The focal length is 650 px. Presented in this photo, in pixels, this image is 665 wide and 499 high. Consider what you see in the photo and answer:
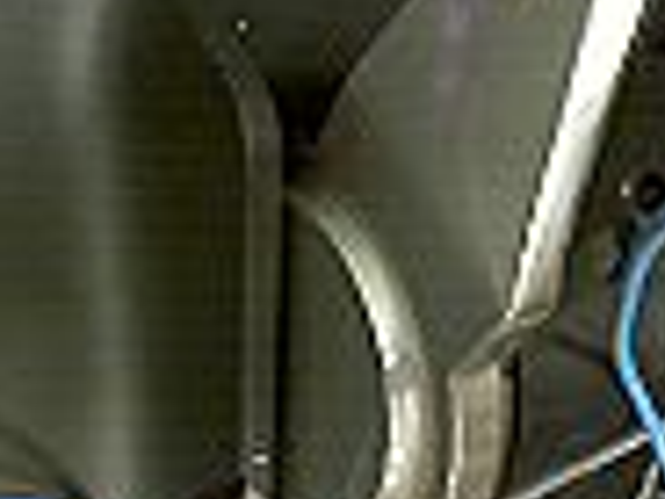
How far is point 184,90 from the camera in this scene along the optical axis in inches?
6.76

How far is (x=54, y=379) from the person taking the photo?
18.5 cm

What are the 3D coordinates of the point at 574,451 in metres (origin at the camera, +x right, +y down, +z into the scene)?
(0.067, 0.056, 0.176)

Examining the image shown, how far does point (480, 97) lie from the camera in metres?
0.14

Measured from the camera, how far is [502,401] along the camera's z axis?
0.15m

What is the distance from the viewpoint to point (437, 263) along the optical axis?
145 millimetres

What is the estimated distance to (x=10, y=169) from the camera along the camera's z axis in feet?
0.56

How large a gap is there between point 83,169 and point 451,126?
4.03 inches

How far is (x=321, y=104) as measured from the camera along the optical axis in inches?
10.13

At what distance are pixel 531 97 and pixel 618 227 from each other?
0.03m

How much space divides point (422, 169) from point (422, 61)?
0.96 inches

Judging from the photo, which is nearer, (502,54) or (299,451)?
(502,54)

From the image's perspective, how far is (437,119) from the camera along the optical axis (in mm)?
144

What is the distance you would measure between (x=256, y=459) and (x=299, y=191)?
79mm

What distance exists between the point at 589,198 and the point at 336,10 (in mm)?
163

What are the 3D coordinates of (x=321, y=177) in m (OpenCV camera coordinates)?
(-0.003, -0.019, 0.173)

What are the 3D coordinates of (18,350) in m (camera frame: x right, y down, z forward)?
(-0.087, 0.028, 0.179)

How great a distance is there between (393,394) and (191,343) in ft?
0.21

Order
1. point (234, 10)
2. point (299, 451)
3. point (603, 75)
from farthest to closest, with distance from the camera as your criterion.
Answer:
point (234, 10)
point (299, 451)
point (603, 75)

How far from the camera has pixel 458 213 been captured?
0.14 metres

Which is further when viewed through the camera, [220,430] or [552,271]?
[220,430]

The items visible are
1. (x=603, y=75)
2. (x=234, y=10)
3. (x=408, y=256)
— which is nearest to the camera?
(x=603, y=75)

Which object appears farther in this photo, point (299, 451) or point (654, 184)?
point (299, 451)
